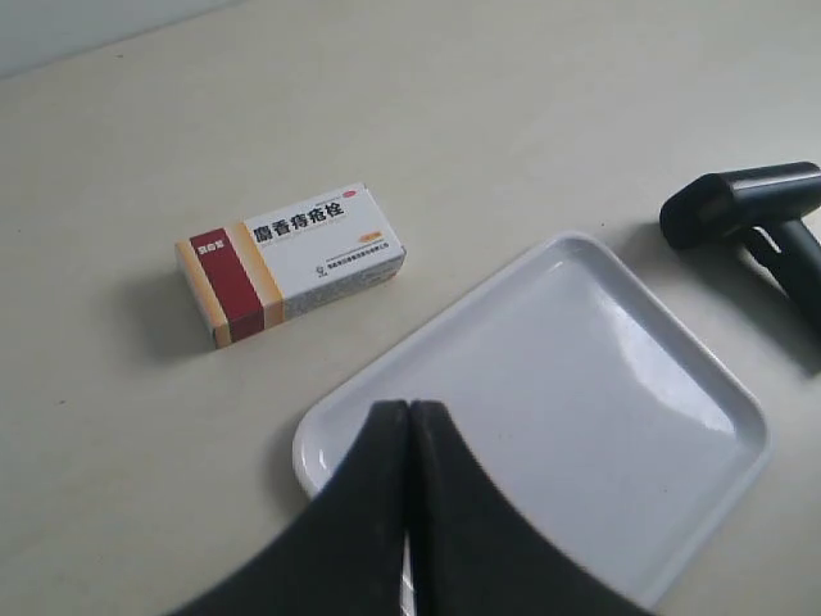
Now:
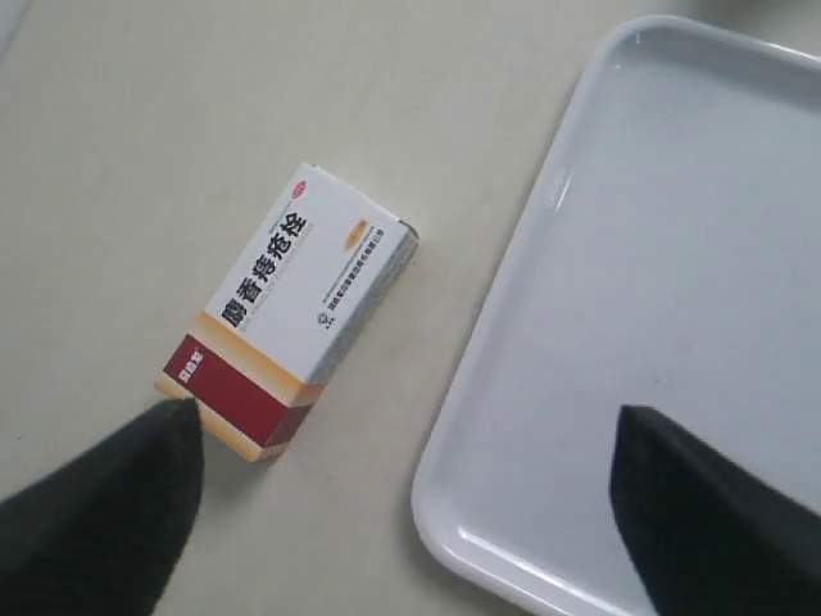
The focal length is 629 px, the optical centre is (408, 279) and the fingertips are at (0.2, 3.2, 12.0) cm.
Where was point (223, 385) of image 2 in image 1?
[226, 269]
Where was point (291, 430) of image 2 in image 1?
[243, 334]
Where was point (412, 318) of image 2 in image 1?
[365, 317]
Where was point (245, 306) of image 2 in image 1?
[273, 234]
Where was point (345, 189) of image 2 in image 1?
[377, 212]
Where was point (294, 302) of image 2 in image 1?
[306, 250]
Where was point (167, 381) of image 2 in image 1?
[187, 246]
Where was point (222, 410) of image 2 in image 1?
[215, 282]
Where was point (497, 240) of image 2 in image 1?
[442, 302]
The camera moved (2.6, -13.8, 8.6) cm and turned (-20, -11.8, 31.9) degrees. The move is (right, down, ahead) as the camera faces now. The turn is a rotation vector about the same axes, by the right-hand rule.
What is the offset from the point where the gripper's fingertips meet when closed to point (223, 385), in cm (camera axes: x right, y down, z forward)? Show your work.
In image 1: (226, 269)
Lens distortion: small
With the camera's turn undone = (226, 269) rotated by (20, 11.8, -31.9) degrees = (312, 121)
Shift in y = 121 − 385 = -264 px
Pixels from centre = 121 − 279 = -158 px
Depth = (focal length × move down − pixels from centre × move ahead) ÷ shift = (629 × (-13.8) − (-158) × 8.6) ÷ (-264) = (-8680.2 − (-1358.8)) ÷ (-264) = -7321.4 ÷ (-264) = 27.7 cm
Right of the camera = (x − centre x) × depth ÷ focal length = (223 − 408) × 27.7 ÷ 629 = -8.1 cm
Down from the camera = (y − centre y) × depth ÷ focal length = (385 − 279) × 27.7 ÷ 629 = 4.7 cm
Offset = (right, down, depth) − fingertips = (-8.1, 4.7, 27.7) − (0.2, 3.2, 12.0) = (-8.3, 1.5, 15.7) cm
Between the fingers? no
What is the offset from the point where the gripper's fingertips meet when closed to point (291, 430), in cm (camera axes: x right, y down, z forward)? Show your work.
In image 1: (243, 334)
Lens distortion: small
With the camera's turn undone = (243, 334) rotated by (20, 11.8, -31.9) degrees = (363, 166)
Shift in y = 166 − 430 = -264 px
Pixels from centre = 166 − 279 = -113 px
Depth = (focal length × move down − pixels from centre × move ahead) ÷ shift = (629 × (-13.8) − (-113) × 8.6) ÷ (-264) = (-8680.2 − (-971.8)) ÷ (-264) = -7708.4 ÷ (-264) = 29.2 cm
Right of the camera = (x − centre x) × depth ÷ focal length = (291 − 408) × 29.2 ÷ 629 = -5.4 cm
Down from the camera = (y − centre y) × depth ÷ focal length = (430 − 279) × 29.2 ÷ 629 = 7.0 cm
Offset = (right, down, depth) − fingertips = (-5.4, 7.0, 29.2) − (0.2, 3.2, 12.0) = (-5.6, 3.8, 17.2) cm
Between the fingers? no
